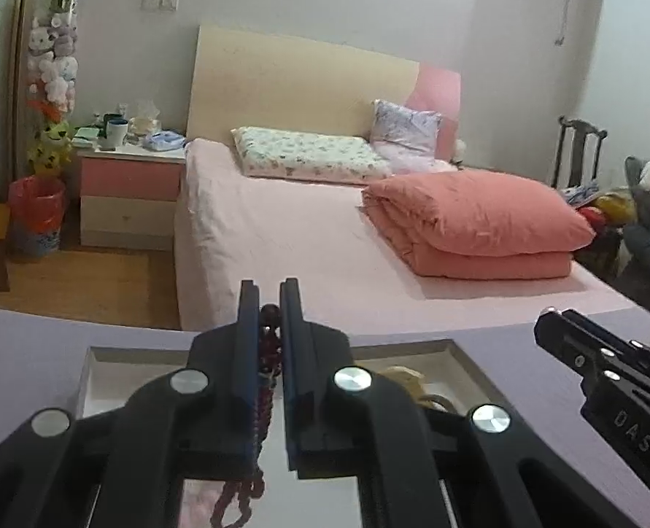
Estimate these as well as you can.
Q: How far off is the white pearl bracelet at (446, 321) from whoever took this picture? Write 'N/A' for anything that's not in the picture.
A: N/A
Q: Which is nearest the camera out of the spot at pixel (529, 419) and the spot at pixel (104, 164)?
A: the spot at pixel (529, 419)
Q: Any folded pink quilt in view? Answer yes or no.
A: yes
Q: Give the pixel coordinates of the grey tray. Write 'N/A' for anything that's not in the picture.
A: (96, 368)
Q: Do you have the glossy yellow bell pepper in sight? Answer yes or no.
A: no
